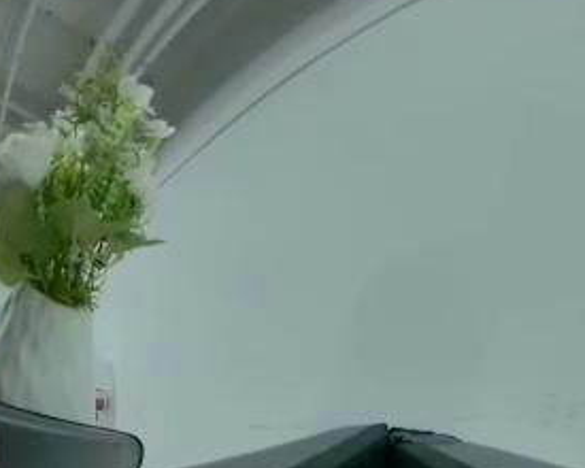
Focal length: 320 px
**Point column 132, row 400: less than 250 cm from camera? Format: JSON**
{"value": true}

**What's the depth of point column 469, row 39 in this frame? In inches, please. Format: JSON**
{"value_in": 28.7}

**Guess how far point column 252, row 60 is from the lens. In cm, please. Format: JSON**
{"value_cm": 179.6}

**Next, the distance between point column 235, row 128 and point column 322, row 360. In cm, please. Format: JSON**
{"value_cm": 116.1}

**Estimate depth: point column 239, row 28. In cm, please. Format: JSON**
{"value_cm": 226.9}

